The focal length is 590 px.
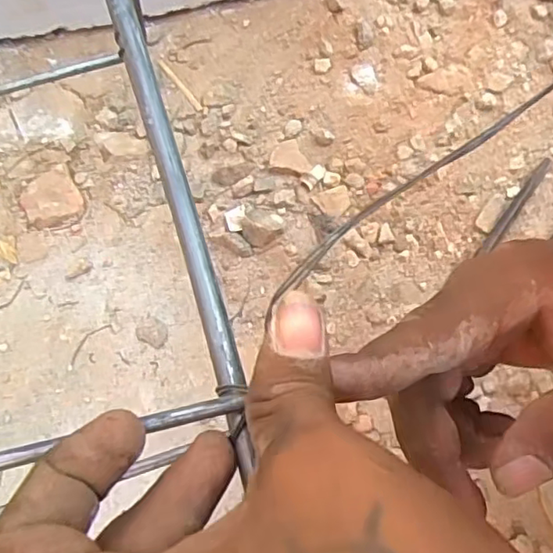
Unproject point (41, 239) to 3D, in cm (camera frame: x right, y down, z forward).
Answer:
(-18.9, -2.9, 47.6)

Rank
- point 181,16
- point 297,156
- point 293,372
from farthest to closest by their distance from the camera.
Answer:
point 181,16 > point 297,156 > point 293,372

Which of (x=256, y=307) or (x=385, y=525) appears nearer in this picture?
(x=385, y=525)

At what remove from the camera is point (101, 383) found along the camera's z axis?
428 millimetres

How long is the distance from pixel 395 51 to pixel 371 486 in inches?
20.83

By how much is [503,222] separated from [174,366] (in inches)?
11.17

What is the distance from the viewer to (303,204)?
19.47 inches

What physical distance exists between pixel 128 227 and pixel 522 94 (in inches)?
14.59

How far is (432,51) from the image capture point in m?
0.562

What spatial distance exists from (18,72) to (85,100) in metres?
0.078

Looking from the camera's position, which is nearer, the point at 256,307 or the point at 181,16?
the point at 256,307

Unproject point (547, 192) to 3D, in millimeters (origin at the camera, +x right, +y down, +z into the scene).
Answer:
(227, -71, 500)

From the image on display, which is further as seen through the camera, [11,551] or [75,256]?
[75,256]

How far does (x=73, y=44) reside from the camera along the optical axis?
56.6 centimetres

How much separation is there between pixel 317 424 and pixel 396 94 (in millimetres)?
476

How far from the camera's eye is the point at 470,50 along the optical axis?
0.563 metres

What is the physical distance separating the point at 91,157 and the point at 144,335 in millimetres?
172

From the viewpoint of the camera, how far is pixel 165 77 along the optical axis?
551 millimetres

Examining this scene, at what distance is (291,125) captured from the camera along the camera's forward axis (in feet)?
1.722

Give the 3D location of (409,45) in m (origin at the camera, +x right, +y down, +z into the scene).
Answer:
(0.125, -0.217, 0.562)

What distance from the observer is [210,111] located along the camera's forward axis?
535 mm

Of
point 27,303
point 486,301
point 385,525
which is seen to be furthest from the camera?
point 27,303

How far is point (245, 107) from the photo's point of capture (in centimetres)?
54.0
